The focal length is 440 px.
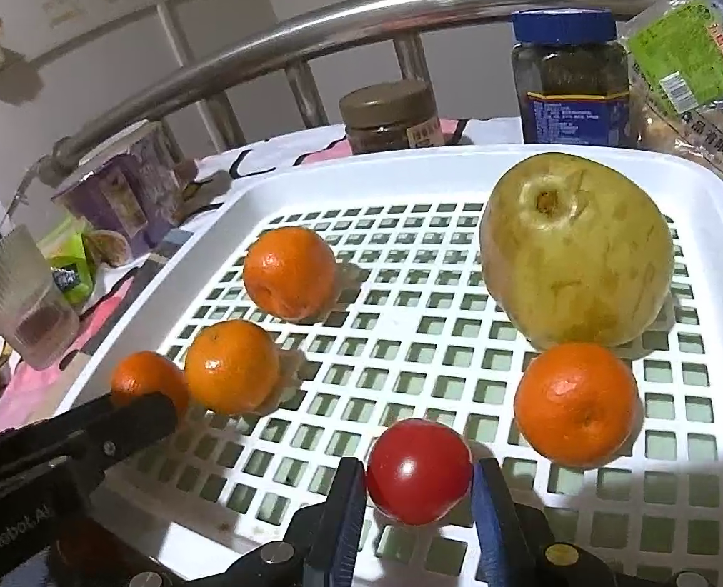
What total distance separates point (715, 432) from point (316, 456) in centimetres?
14.2

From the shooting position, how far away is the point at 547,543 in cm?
7.0

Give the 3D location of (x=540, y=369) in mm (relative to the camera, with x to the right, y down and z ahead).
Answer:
(50, 20, 114)

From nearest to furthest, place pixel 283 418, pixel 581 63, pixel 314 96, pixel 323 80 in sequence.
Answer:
pixel 283 418, pixel 581 63, pixel 314 96, pixel 323 80

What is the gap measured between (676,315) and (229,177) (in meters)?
0.456

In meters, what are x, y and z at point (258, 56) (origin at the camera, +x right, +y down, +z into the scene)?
(-0.133, -0.298, 0.483)

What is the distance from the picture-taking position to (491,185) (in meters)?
0.249

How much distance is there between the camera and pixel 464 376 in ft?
0.521

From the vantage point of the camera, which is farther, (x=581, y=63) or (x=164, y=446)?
(x=581, y=63)

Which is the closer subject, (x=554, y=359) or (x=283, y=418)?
(x=554, y=359)

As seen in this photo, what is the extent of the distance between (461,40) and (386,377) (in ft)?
4.757

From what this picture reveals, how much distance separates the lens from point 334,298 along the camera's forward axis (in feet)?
0.704

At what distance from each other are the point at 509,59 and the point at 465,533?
1.499 meters

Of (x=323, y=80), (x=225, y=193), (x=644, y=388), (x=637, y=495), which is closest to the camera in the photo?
(x=637, y=495)

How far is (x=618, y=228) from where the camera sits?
0.108 m

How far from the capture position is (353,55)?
4.790 ft

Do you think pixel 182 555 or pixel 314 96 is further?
pixel 314 96

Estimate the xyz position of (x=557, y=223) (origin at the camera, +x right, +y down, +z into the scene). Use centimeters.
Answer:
(5.4, -2.1, 11.4)

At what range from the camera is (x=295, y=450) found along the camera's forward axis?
0.155 metres

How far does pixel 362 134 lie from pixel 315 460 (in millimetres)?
244

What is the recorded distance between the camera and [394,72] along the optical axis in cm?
145.5

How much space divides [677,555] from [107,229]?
45.9cm

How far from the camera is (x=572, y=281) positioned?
115mm
